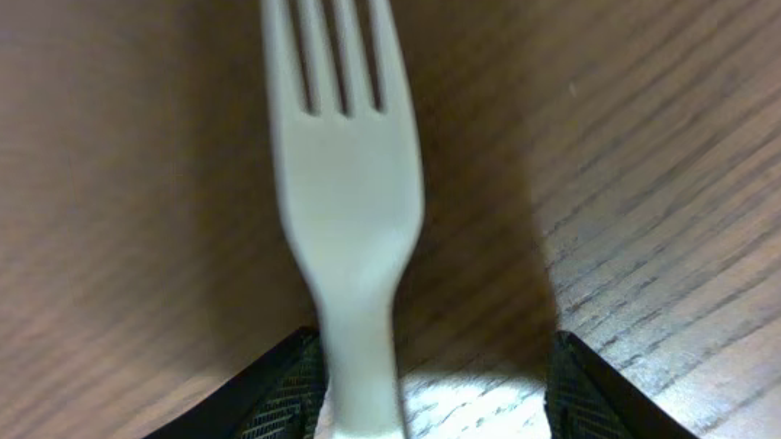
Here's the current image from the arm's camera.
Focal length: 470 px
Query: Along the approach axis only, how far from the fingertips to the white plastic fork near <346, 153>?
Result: 7 mm
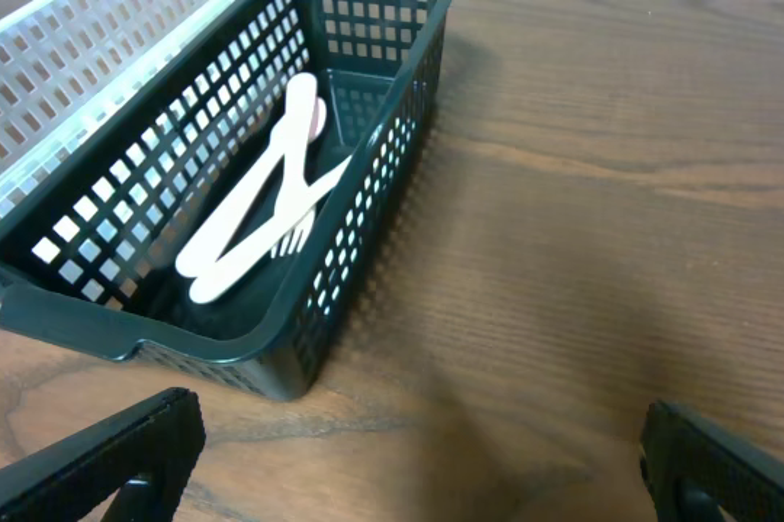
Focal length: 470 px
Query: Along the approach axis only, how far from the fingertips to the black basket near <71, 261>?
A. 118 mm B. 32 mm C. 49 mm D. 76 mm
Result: A. 118 mm
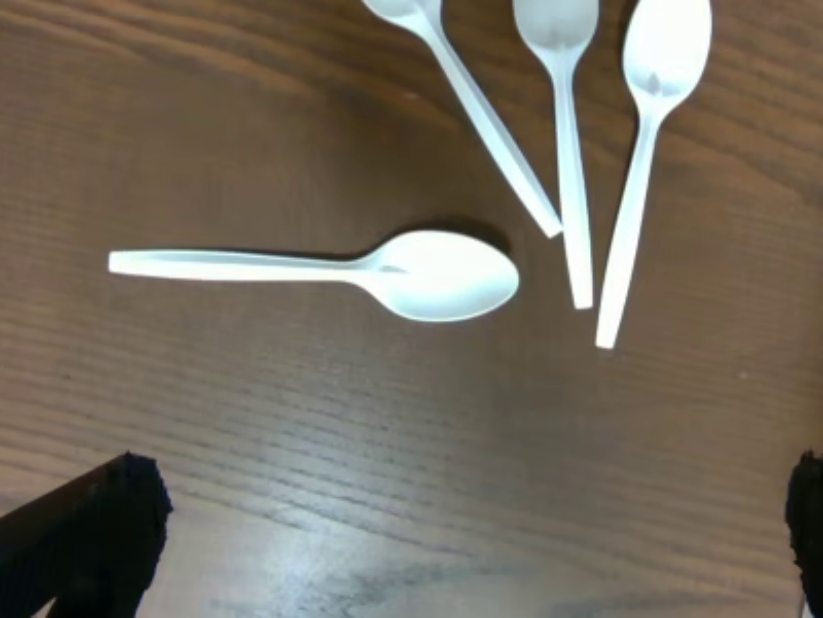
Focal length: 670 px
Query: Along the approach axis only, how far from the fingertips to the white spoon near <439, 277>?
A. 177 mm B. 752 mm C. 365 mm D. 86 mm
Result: A. 177 mm
